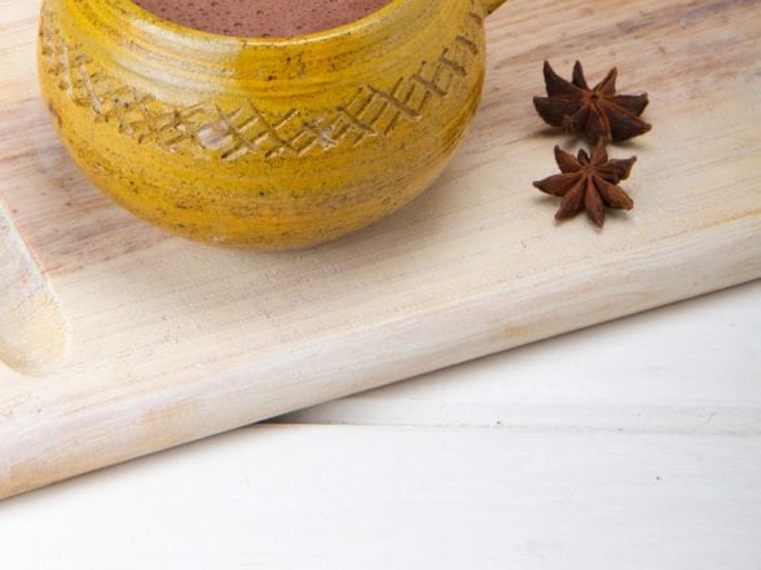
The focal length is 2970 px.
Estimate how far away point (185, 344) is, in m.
0.654
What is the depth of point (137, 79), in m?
0.646
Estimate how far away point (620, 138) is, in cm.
70.4
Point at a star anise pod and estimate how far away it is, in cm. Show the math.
Pixel: (592, 107)
Opposite edges: (536, 96), (650, 126)
Span in the image = sqrt((650 - 536)^2 + (126 - 96)^2) = 118 px
Actual span ≈ 2.8 cm
Distance = focal length * actual span / span in the image = 2970 * 2.8 / 118 = 70.5 cm
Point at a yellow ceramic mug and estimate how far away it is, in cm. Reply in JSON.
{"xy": [281, 91], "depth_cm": 63.9}
